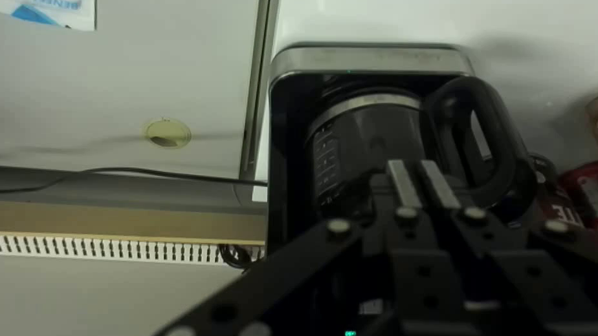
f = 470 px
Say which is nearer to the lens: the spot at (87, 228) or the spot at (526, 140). The spot at (526, 140)
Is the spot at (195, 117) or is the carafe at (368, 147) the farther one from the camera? The spot at (195, 117)
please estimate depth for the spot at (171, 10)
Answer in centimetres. 59.9cm
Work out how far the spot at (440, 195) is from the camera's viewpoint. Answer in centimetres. 14.3cm
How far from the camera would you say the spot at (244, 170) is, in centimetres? 81.6cm
